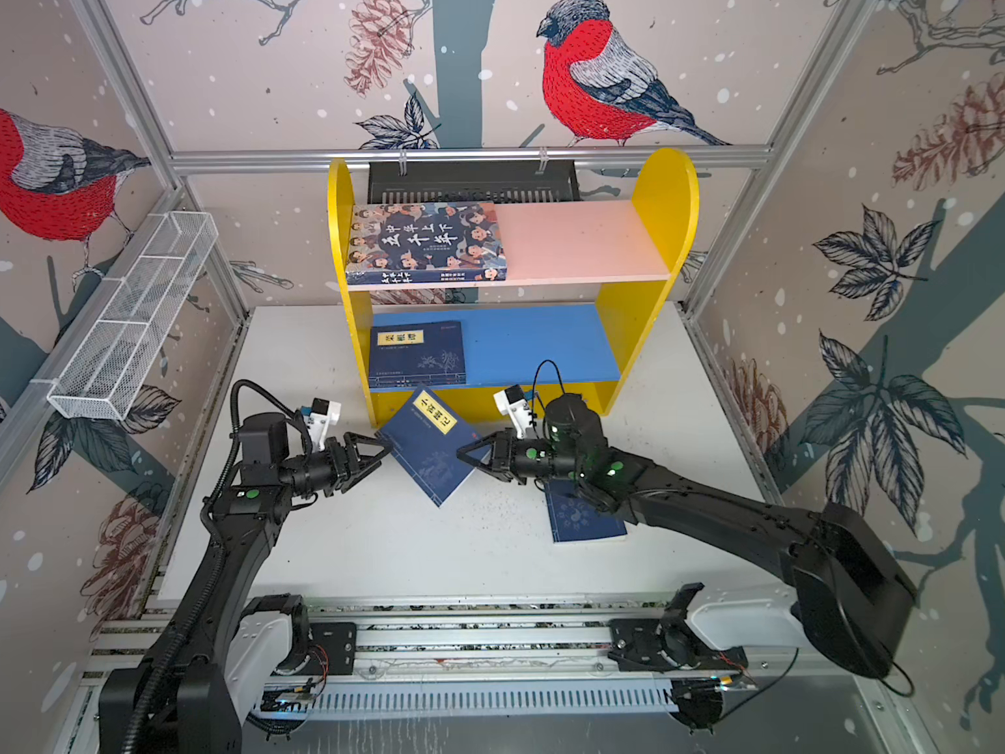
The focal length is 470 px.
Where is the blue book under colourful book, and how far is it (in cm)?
(409, 355), 92.8 cm
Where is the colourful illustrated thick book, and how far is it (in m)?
(392, 242), 0.723 m
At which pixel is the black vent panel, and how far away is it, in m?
(422, 182), 0.955 m
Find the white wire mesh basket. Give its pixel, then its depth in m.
(99, 378), 0.706 m
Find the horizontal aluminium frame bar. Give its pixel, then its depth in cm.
(702, 154), 92.5 cm
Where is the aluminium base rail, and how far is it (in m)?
(418, 662), 0.735 m
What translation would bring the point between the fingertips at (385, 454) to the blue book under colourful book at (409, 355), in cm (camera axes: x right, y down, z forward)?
2.9, -16.1, 15.6
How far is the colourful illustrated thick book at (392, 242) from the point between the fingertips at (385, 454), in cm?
33.9
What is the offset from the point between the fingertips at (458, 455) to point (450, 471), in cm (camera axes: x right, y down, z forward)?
-1.4, 2.4, -0.8
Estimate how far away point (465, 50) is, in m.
0.834
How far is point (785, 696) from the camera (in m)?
0.702
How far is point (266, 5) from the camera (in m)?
0.768
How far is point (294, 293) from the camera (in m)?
1.224
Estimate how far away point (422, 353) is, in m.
0.924
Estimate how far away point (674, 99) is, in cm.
88.6
